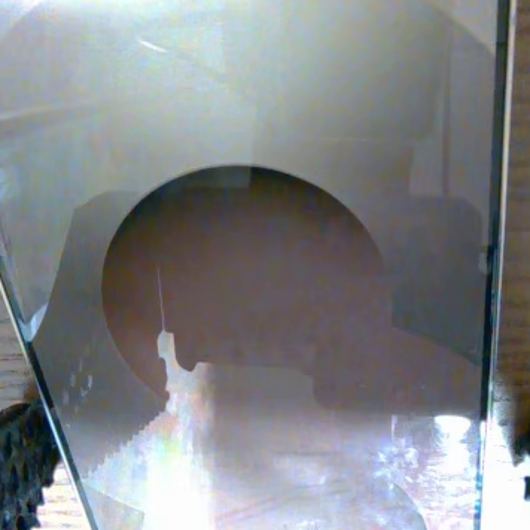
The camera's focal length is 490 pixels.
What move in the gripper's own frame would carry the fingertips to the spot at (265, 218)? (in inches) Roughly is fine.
Should be 0 in to the left, 2 in up and 0 in back.

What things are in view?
A shiny, reflective panel with a dark round shape on it, a wooden surface, and dark textured pieces at the edges.

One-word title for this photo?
Reflections

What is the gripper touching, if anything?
Can't tell from this view

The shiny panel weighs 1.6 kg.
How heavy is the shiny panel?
The shiny panel weighs 1.6 kg.

